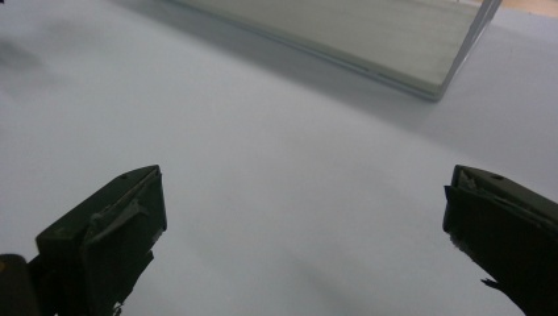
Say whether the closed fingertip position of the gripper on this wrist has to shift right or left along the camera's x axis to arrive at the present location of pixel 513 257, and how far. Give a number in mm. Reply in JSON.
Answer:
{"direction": "right", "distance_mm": 47}

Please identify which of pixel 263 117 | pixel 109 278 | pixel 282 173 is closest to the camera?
pixel 109 278

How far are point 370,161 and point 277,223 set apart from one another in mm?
80

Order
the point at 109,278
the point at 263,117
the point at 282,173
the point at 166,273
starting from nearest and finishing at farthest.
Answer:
the point at 109,278 → the point at 166,273 → the point at 282,173 → the point at 263,117

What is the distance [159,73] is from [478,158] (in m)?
0.28

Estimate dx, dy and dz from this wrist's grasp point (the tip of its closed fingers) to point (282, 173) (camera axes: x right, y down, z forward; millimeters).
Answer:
(-6, 2, 88)

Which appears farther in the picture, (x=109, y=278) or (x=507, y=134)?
(x=507, y=134)

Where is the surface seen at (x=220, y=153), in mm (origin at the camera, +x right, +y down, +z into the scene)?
(-43, -4, 215)

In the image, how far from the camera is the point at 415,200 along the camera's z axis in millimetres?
181

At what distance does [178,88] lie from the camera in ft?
0.87

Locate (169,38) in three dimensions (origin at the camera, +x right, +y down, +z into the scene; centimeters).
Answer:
(-12.2, -13.5, 32.0)

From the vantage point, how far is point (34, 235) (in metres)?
0.18

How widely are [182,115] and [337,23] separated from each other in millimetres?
183

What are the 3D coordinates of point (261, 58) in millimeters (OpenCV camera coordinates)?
(-17, -100, 286)

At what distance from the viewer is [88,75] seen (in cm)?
28.4

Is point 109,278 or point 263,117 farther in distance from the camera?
point 263,117

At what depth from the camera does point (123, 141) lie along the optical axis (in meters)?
0.23

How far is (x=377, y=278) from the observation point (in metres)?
0.15

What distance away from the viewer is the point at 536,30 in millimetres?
286

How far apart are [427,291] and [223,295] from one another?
108mm

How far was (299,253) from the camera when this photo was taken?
0.17m

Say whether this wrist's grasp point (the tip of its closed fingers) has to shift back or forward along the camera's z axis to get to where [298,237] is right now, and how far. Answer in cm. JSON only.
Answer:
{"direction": "forward", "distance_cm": 5.9}

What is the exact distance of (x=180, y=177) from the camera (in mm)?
204

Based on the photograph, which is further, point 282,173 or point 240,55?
point 240,55

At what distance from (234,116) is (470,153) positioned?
0.18m

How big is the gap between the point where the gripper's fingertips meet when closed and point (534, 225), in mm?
69

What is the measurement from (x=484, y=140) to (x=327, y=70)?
0.460 ft
